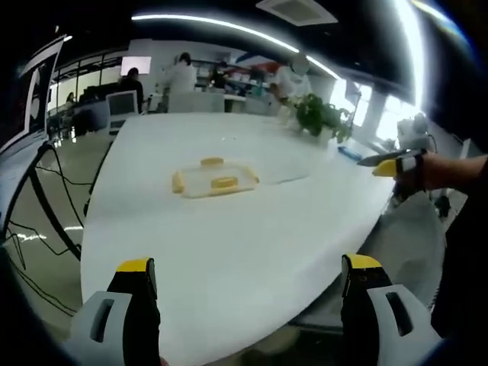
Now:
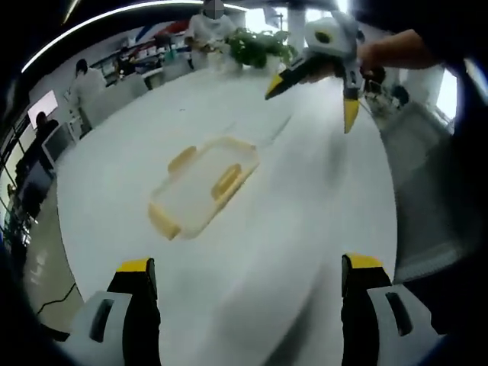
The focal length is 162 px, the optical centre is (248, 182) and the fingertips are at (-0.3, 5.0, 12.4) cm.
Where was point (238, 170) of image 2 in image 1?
[235, 181]
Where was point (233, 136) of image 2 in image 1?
[251, 168]
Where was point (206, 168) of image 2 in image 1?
[221, 174]
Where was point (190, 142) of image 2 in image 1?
[222, 156]
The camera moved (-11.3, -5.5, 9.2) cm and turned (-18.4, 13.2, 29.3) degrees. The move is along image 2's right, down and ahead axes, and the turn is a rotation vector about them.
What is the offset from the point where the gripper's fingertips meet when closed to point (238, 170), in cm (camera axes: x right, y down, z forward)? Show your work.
Same point in image 1: (235, 181)
Lens distortion: small
With the camera's turn undone = (235, 181) rotated by (18.4, -13.2, -29.3) degrees = (183, 145)
Shift in x = 183 - 238 = -55 px
Pixels from centre = 183 - 248 = -65 px
Depth = (focal length * move right - pixels from centre * move ahead) / shift = (162 * (-11.3) - (-65) * 9.2) / (-55) = (-1830.6 - (-598)) / (-55) = -1232.6 / (-55) = 22.4 cm
Right of the camera = (x - centre x) * depth / focal length = (238 - 248) * 22.4 / 162 = -1.4 cm
Down from the camera = (y - centre y) * depth / focal length = (170 - 182) * 22.4 / 162 = -1.7 cm
From the fingertips = (right, down, depth) - fingertips = (-1.4, -1.7, 22.4) - (-0.3, 5.0, 12.4) = (-1.1, -6.7, 10.0) cm
Would closing now pinch that exact spot? no
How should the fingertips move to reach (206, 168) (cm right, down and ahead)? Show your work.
Same point in image 1: (221, 174)
Lens distortion: small
With the camera's turn undone = (221, 174) rotated by (18.4, -13.2, -29.3) degrees = (164, 146)
Shift in x = 164 - 206 = -42 px
Pixels from centre = 164 - 248 = -84 px
Depth = (focal length * move right - pixels from centre * move ahead) / shift = (162 * (-11.3) - (-84) * 9.2) / (-42) = (-1830.6 - (-772.8)) / (-42) = -1057.8 / (-42) = 25.2 cm
Right of the camera: about -6.8 cm
Down from the camera: about -2.2 cm
From the fingertips = (right, down, depth) - fingertips = (-6.8, -2.2, 25.2) - (-0.3, 5.0, 12.4) = (-6.5, -7.2, 12.8) cm
Would closing now pinch that exact spot? no
